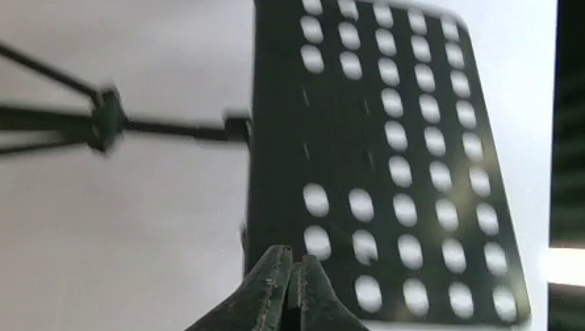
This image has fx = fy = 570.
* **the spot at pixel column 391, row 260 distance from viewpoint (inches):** 19.2
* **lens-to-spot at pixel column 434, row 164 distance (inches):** 22.0
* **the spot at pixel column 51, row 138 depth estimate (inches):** 20.3
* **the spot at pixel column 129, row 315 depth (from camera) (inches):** 28.3
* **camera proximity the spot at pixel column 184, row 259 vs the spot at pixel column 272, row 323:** spot at pixel column 272, row 323
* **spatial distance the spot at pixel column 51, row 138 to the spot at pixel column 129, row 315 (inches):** 11.7
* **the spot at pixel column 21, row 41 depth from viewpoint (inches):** 28.7
